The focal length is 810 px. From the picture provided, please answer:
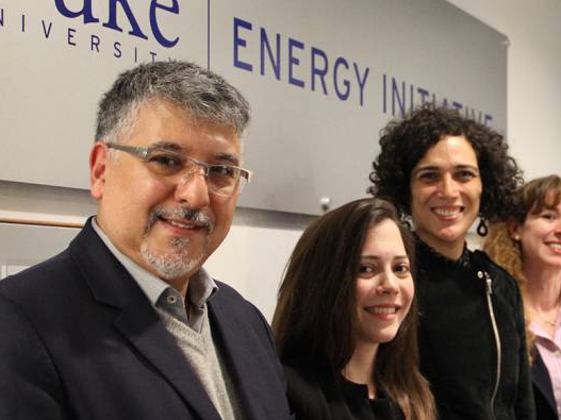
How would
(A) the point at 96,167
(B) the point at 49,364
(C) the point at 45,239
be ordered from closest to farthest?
(B) the point at 49,364
(A) the point at 96,167
(C) the point at 45,239

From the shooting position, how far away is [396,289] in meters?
1.63

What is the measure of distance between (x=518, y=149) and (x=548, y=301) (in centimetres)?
117

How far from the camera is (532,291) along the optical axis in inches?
92.9

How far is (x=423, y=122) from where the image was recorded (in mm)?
2008

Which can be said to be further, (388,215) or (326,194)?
(326,194)

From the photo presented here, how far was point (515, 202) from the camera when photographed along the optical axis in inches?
90.7

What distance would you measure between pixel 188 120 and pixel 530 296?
5.05 feet

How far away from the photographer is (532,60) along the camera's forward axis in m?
3.51

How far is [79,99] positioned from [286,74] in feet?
2.16

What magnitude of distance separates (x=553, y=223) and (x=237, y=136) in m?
1.41

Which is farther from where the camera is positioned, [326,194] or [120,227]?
[326,194]

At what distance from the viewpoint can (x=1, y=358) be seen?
3.11ft

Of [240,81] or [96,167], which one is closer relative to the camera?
[96,167]

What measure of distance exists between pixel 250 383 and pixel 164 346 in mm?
211

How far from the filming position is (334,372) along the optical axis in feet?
5.19

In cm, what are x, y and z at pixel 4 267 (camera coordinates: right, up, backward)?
(-47, -10, -140)

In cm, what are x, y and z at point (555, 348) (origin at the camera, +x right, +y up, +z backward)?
(78, -39, -225)

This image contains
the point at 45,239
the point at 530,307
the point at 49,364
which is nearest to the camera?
the point at 49,364

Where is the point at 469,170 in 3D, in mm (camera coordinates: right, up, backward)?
(465, 97, -1966)

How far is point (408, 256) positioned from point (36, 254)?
76 cm

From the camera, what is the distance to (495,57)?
3074 mm

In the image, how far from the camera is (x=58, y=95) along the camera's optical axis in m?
1.50
